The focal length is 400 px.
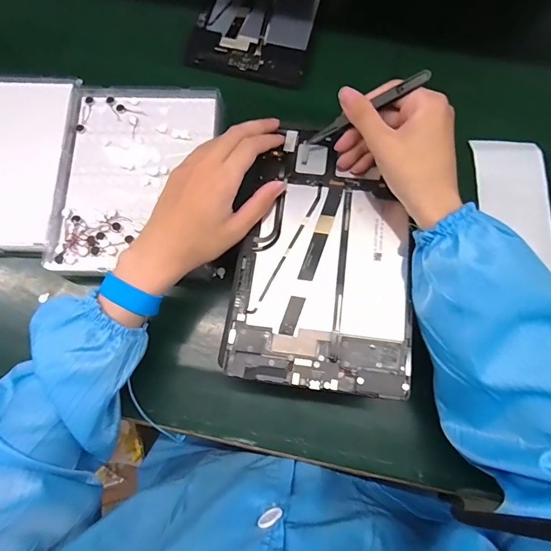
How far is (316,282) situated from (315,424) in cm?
14.5

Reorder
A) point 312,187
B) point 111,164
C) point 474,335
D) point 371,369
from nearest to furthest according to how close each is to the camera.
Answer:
point 474,335 → point 371,369 → point 312,187 → point 111,164

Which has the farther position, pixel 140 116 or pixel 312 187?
pixel 140 116

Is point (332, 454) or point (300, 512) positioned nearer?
point (300, 512)

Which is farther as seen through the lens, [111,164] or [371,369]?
[111,164]

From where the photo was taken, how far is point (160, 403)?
1.299ft

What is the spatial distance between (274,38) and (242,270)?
1.100ft

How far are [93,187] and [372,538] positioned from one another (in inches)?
16.27

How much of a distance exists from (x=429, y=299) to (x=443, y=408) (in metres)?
0.11

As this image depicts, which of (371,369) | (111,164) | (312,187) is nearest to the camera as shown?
(371,369)

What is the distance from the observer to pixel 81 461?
1.198 ft

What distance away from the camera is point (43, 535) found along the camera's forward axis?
0.985ft

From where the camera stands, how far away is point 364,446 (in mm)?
384

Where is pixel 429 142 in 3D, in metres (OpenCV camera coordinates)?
(0.119, -0.103, 0.307)

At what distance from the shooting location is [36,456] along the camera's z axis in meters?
0.32

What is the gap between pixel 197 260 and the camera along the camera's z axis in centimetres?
34.2

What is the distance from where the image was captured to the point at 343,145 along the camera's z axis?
35.7 centimetres

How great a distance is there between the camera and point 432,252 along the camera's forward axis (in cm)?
30.7

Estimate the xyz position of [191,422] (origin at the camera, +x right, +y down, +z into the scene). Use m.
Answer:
(-0.082, 0.145, 0.392)

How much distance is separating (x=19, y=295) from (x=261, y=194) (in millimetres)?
283

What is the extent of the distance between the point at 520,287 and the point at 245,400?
10.31 inches

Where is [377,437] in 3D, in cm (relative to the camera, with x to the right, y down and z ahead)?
(9.9, 15.8, 38.7)

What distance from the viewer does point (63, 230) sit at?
407mm
